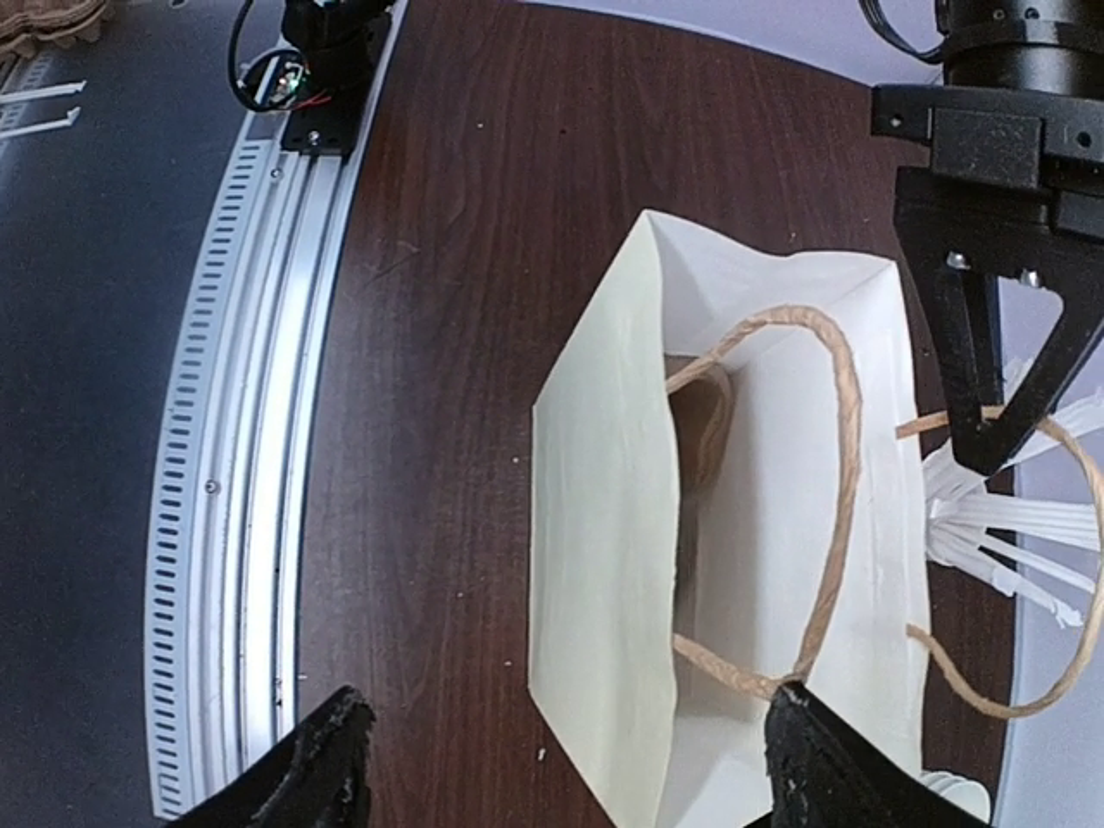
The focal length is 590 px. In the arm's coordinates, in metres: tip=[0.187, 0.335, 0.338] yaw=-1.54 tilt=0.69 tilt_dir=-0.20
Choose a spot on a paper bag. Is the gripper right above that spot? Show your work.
Paper bag: pixel (661, 740)
Spot straight below the gripper: (485, 602)
Offset right in the image ≈ 0.039 m
Offset up in the image ≈ -0.027 m
Image right, in the arm's axes = (cos(yaw), sin(yaw)) = (cos(-1.54), sin(-1.54)) = (0.031, -1.000)
Image up, in the arm's axes = (-sin(yaw), cos(yaw)) = (1.000, 0.031)
Move = offset right · image right + offset up · image up = 0.039 · (0.031, -1.000) + (-0.027) · (1.000, 0.031) = (-0.026, -0.040) m
Goal = tip + move = (0.187, 0.335) + (-0.026, -0.040) = (0.161, 0.295) m
Length of the move = √((-0.026)² + (-0.040)²) = 0.048 m
Lined up (within 0.02 m)? 0.048 ≥ 0.02, so no
